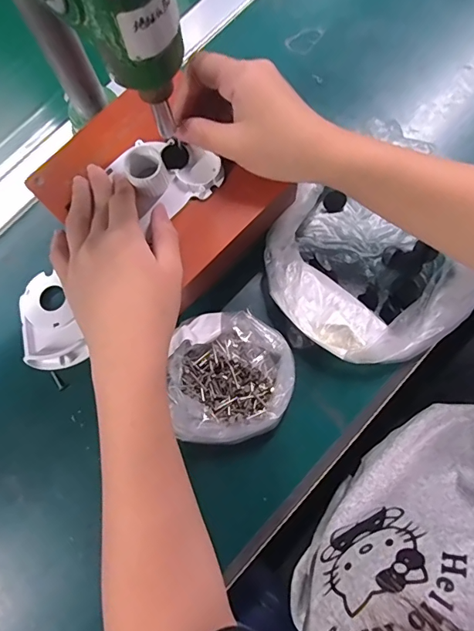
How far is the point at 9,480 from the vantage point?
14.08 inches

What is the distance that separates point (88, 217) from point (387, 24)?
0.352 meters

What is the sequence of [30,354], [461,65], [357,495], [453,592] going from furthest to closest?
1. [461,65]
2. [30,354]
3. [357,495]
4. [453,592]

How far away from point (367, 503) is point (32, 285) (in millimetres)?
323

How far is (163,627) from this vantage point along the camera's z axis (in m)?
0.253

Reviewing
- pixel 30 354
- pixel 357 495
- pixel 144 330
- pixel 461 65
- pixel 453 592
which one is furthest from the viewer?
pixel 461 65

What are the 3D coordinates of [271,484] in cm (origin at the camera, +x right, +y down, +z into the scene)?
(2.7, 13.2, 34.4)

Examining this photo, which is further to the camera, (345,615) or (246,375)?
(246,375)

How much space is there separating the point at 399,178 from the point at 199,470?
25.6 centimetres

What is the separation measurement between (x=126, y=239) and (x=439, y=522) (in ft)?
0.806

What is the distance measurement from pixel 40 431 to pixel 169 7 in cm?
31.7

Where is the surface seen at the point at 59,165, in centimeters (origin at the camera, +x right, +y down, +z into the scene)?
(-13.7, -11.6, 33.9)

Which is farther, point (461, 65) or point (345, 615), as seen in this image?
point (461, 65)

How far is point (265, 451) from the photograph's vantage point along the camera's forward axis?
0.350 meters

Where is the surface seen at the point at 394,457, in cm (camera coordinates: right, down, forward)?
(12.4, 11.2, 34.9)

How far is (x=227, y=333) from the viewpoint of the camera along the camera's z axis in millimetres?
349

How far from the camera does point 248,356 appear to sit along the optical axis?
348 mm

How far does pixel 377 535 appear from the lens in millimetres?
256

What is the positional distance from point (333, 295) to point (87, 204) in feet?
0.635

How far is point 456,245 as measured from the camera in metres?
0.313

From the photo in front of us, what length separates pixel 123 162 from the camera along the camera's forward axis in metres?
0.304

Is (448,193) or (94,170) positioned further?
(94,170)

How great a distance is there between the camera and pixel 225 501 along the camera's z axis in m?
0.338
